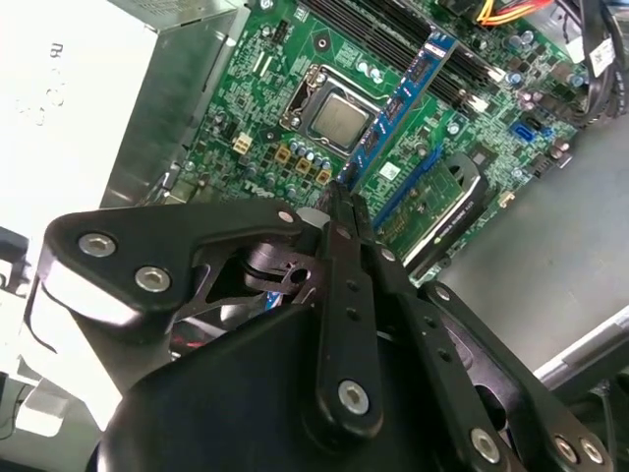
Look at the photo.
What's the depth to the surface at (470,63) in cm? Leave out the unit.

25.7

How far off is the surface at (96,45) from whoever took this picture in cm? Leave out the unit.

13.5

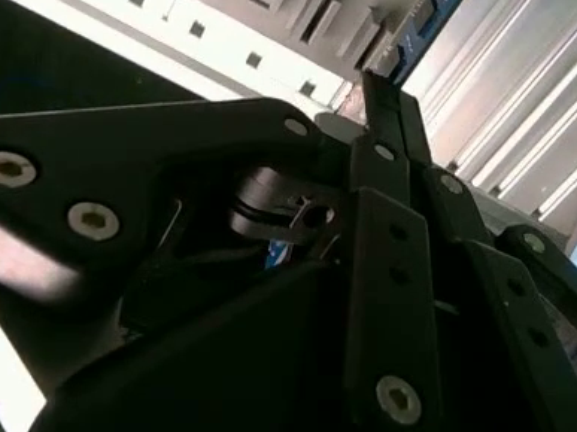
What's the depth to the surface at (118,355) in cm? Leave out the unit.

6.9

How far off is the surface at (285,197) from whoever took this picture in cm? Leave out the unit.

11.3

